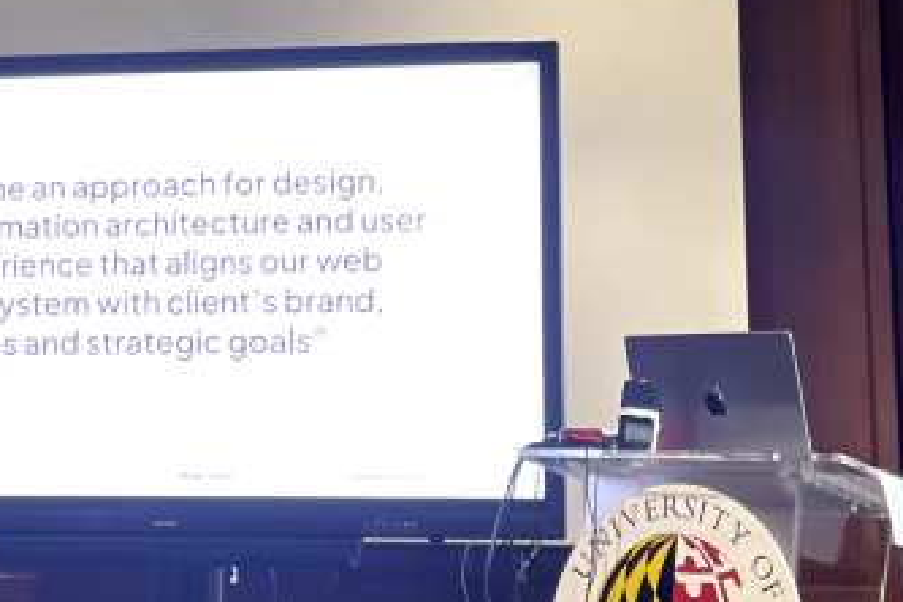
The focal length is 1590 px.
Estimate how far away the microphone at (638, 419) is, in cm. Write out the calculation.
Opposite edges: (642, 379), (637, 451)
Physical size across the view ≈ 9.7 cm
Apparent size = √((642 − 637)² + (451 − 379)²) = 72 px
Depth = focal length × physical size ÷ apparent size = 1590 × 9.7 ÷ 72 = 214.2 cm
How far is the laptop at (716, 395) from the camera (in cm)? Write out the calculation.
Opposite edges: (622, 396), (803, 397)
Physical size across the view ≈ 24.3 cm
Apparent size = √((803 − 622)² + (397 − 396)²) = 181 px
Depth = focal length × physical size ÷ apparent size = 1590 × 24.3 ÷ 181 = 213.5 cm
